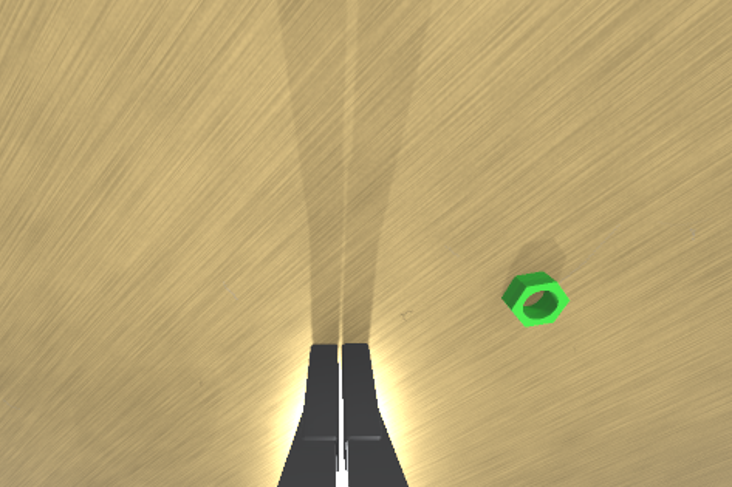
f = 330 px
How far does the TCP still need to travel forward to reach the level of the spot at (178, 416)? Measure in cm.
0.7

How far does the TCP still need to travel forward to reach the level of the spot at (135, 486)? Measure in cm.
0.9

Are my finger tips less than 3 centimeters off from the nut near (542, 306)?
Nope.

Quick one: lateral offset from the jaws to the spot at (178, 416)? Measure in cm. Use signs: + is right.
-5.9

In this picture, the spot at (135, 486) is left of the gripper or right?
left

